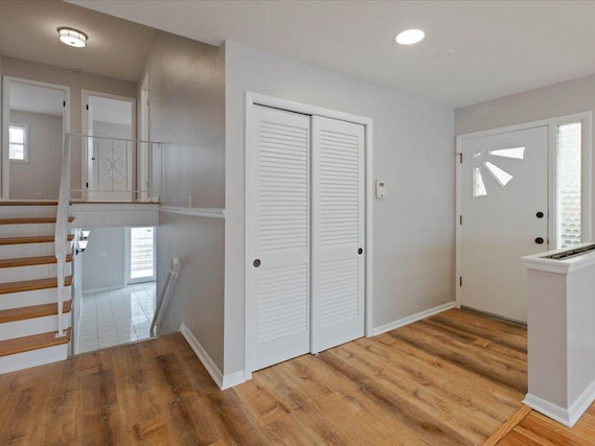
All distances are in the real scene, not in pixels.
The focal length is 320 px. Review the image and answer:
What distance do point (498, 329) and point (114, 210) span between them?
4649mm

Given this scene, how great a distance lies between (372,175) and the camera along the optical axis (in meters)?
3.17

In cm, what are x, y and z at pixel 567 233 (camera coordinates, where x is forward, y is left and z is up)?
(309, -270, -10)

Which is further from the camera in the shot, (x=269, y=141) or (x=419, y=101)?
(x=419, y=101)

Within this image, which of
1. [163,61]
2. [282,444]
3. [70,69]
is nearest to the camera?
[282,444]

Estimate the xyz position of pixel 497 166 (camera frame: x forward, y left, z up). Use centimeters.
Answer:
(359, -230, 65)

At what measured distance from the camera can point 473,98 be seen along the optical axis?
11.7 ft

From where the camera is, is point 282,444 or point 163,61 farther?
point 163,61

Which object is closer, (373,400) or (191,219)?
(373,400)

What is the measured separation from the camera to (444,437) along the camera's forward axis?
1.78 metres

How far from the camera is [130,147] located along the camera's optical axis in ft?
21.5

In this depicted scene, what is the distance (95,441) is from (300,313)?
1538 millimetres

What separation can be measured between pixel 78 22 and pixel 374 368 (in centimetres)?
510

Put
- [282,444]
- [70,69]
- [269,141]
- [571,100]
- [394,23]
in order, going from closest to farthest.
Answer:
[282,444], [394,23], [269,141], [571,100], [70,69]

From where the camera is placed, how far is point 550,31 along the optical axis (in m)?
2.15

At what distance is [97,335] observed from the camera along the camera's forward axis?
5.17 m

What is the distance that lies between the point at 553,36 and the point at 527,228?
191 centimetres

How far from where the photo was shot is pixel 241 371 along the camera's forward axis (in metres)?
2.39

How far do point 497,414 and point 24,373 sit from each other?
333 cm

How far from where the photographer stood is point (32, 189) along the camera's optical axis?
7385 mm

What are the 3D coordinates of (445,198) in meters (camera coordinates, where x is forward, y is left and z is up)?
(3.92, -1.86, 0.30)

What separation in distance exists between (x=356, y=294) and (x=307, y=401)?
120 centimetres

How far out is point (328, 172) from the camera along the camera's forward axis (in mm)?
2853
